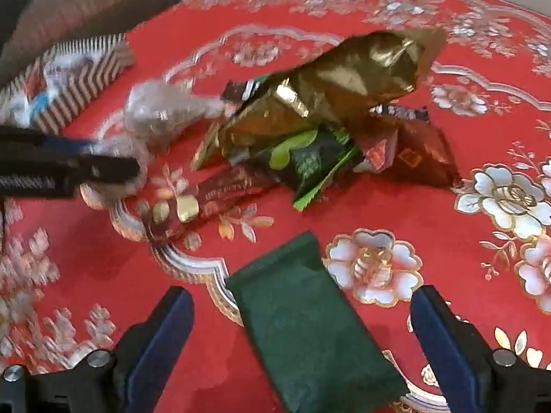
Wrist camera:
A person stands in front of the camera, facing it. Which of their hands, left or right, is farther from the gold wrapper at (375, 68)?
right
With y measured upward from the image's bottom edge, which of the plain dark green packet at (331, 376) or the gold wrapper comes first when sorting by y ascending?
the plain dark green packet
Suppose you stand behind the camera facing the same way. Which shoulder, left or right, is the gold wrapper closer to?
right
